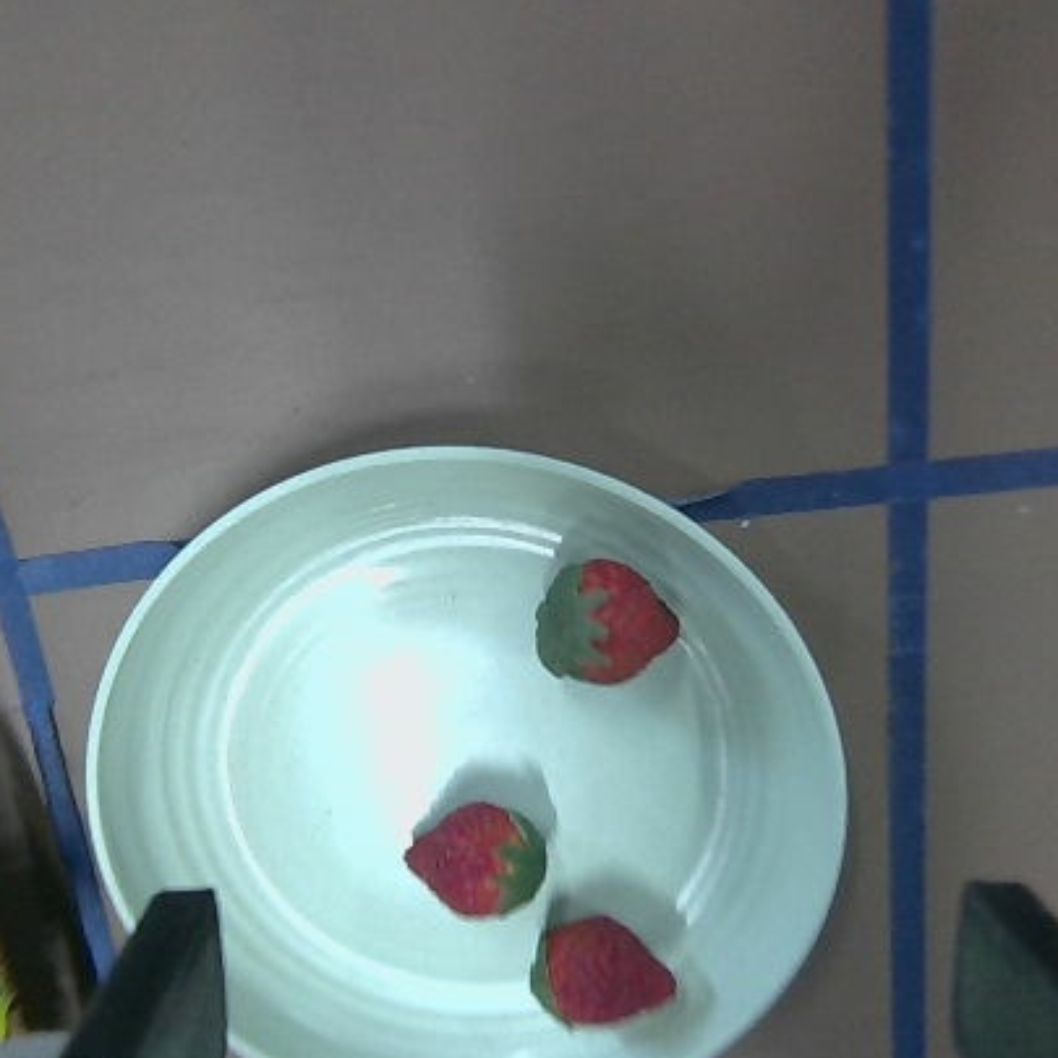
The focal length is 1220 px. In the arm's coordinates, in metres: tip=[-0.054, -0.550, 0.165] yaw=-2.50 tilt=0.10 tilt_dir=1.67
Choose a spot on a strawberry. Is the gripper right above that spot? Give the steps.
Strawberry: pixel (602, 617)
Where the gripper would land: (591, 610)
Error right in the image: about 0.002 m
Error up in the image: about -0.002 m
Image right, in the arm's axes = (cos(yaw), sin(yaw)) = (cos(-2.50), sin(-2.50)) = (-0.801, -0.598)
Image up, in the arm's axes = (-sin(yaw), cos(yaw)) = (0.598, -0.801)
Move = error right * image right + error up * image up = 0.002 * (-0.801, -0.598) + (-0.002) * (0.598, -0.801) = (-0.003, 0.000) m
Goal = tip + move = (-0.054, -0.550) + (-0.003, 0.000) = (-0.057, -0.550) m
Distance to move = sqrt((-0.003)^2 + 0.000^2) = 0.003 m
Lined up (within 0.02 m)? 0.003 < 0.02, so yes
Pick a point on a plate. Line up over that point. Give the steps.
Plate: pixel (325, 680)
Where the gripper would land: (591, 610)
Error right in the image: about -0.072 m
Error up in the image: about -0.029 m
Image right, in the arm's axes = (cos(yaw), sin(yaw)) = (cos(-2.50), sin(-2.50)) = (-0.801, -0.598)
Image up, in the arm's axes = (-sin(yaw), cos(yaw)) = (0.598, -0.801)
Move = error right * image right + error up * image up = -0.072 * (-0.801, -0.598) + (-0.029) * (0.598, -0.801) = (0.040, 0.066) m
Goal = tip + move = (-0.054, -0.550) + (0.040, 0.066) = (-0.014, -0.484) m
Distance to move = sqrt(0.040^2 + 0.066^2) = 0.077 m
Already lined up (within 0.02 m)? 0.077 >= 0.02, so no
